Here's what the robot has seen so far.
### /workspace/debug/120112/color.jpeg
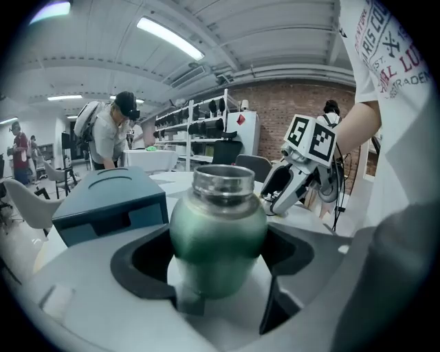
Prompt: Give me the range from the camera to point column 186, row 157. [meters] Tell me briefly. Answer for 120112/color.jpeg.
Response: Depth: 2.61 m.

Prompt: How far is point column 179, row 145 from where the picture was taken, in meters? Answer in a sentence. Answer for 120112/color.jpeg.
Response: I'd say 2.84 m.

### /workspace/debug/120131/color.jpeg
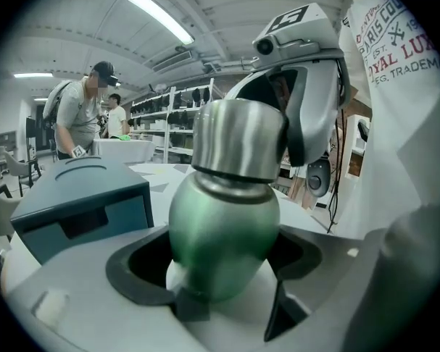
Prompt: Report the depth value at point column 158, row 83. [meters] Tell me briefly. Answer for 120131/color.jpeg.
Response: 2.68 m, roughly.

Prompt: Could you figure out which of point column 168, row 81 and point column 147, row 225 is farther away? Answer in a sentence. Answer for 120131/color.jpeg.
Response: Point column 168, row 81 is the more distant one.

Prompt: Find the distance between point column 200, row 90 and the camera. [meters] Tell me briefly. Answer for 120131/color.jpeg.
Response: Roughly 1.71 m.

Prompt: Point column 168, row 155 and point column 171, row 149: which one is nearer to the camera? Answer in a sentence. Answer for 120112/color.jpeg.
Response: Point column 168, row 155 is nearer.

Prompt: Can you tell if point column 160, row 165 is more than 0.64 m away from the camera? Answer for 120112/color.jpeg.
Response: yes

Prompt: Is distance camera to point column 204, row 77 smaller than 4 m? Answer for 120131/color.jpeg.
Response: yes

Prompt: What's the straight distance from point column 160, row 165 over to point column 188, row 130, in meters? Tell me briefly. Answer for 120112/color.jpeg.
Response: Close to 1.49 m.

